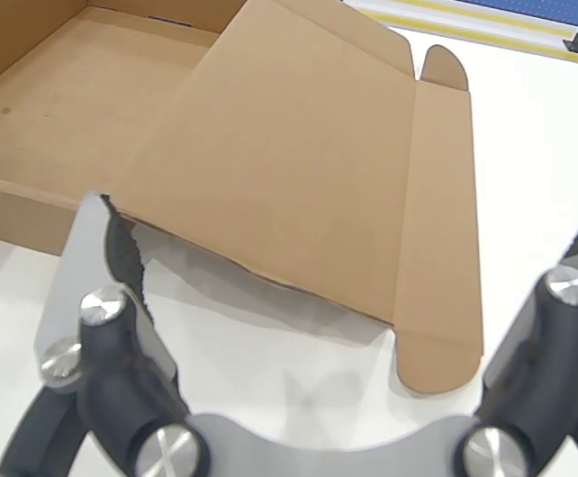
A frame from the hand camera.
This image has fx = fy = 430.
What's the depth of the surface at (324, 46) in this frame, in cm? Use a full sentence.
In camera coordinates, the surface at (324, 46) has a depth of 42.3 centimeters.

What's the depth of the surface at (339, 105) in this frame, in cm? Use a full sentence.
In camera coordinates, the surface at (339, 105) has a depth of 38.4 centimeters.

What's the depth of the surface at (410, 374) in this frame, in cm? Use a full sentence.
In camera coordinates, the surface at (410, 374) has a depth of 27.1 centimeters.

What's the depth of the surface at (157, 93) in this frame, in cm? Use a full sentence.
In camera coordinates, the surface at (157, 93) has a depth of 41.8 centimeters.

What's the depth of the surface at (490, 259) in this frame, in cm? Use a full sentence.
In camera coordinates, the surface at (490, 259) has a depth of 33.5 centimeters.

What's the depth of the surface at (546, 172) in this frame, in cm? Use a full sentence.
In camera coordinates, the surface at (546, 172) has a depth of 39.7 centimeters.

